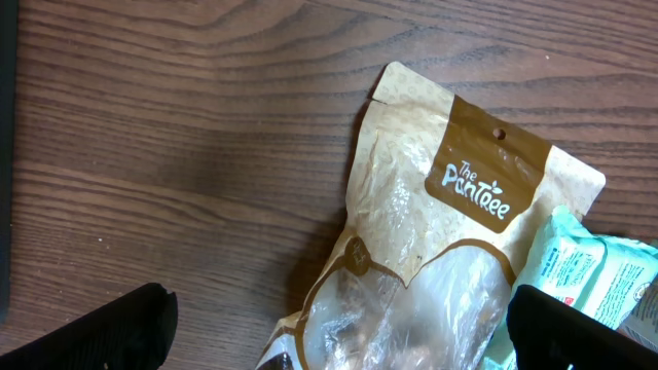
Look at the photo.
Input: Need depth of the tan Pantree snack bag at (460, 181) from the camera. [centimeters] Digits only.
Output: 18.2
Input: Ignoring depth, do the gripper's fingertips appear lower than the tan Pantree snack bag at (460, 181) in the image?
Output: yes
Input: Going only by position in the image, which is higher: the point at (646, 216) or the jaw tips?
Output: the point at (646, 216)
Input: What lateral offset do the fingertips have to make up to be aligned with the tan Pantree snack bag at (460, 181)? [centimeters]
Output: right by 7.1
